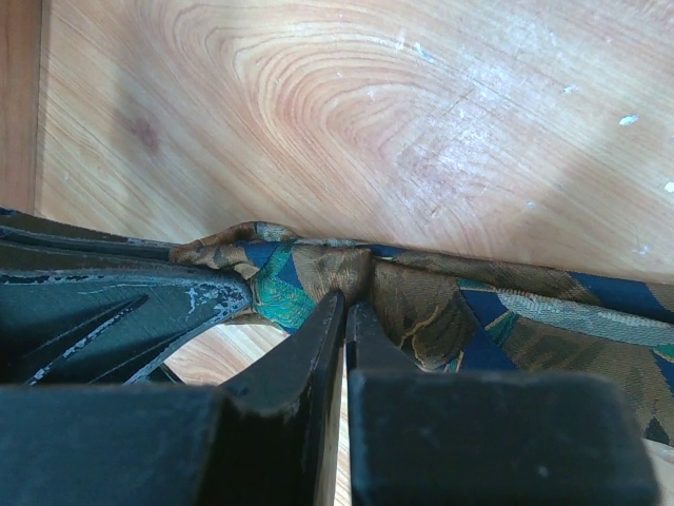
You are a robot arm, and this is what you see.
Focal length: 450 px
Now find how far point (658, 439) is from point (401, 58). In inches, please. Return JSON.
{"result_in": 4.7}

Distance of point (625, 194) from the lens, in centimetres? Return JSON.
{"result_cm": 10.2}

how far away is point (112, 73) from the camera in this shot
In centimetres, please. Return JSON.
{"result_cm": 19.3}

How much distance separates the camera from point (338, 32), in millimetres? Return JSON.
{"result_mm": 130}

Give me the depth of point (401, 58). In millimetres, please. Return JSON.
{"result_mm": 122}

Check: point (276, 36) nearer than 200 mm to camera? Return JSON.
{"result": true}

